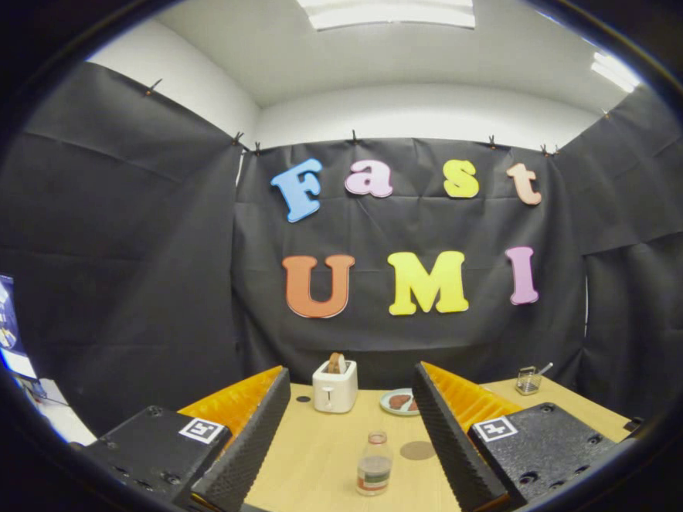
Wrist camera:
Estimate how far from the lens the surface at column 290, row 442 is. 48.2cm
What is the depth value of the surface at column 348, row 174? 117.8cm
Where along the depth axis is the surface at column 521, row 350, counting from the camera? 84.3cm
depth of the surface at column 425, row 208 108.5cm
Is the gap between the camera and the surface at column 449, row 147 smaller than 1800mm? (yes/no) yes
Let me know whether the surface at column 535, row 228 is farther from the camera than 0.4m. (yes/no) yes
